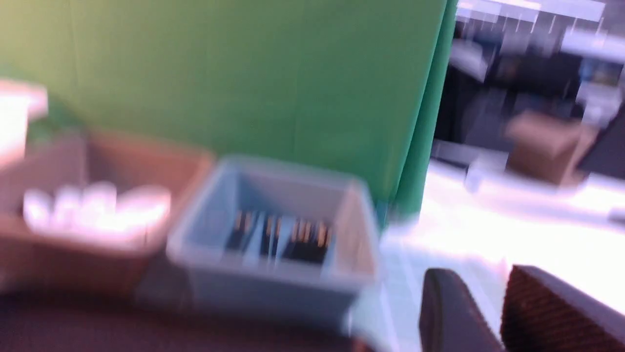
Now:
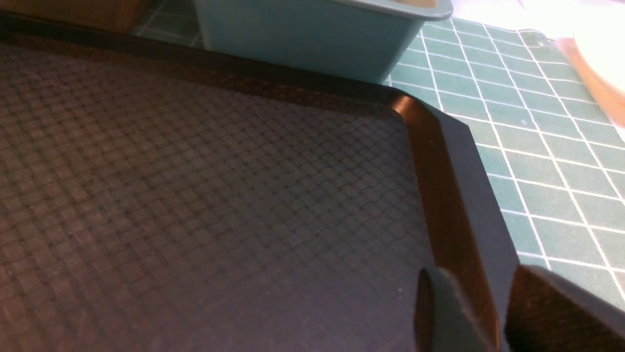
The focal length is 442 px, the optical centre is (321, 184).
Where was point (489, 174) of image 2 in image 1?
out of view
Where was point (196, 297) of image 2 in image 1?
out of view
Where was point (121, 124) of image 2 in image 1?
out of view
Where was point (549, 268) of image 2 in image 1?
out of view
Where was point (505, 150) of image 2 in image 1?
out of view
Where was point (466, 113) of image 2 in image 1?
[414, 349]
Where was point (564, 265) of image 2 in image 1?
out of view
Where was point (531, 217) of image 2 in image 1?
out of view
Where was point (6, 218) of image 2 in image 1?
out of view
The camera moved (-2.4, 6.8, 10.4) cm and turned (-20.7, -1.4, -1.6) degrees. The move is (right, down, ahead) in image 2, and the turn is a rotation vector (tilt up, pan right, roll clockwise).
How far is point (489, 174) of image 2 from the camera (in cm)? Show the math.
In image 1: out of view, so can't triangulate
Estimated depth ≈ 36.0 cm
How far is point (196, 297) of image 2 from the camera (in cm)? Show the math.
In image 1: out of view, so can't triangulate
Estimated depth ≈ 22.3 cm
